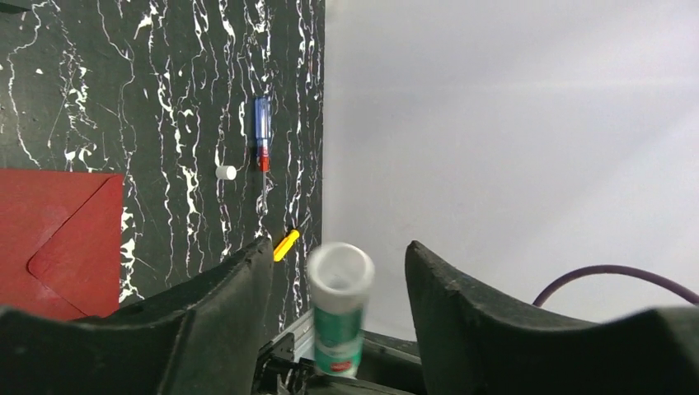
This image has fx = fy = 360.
Operator: Along the approach direction, how far must the gripper still advance to reach the envelope seen at (x=59, y=205)? Roughly is fine.
Robot: 12 centimetres
Operator: gripper has to go left to reach the envelope seen at (x=59, y=205)? Write 1 for yes and 0 for no.
Robot: 1
Operator: Fingertips: closer than 2.9 centimetres to the glue stick seen at (x=340, y=267)? Write 1 for yes and 0 for no.
Robot: 0
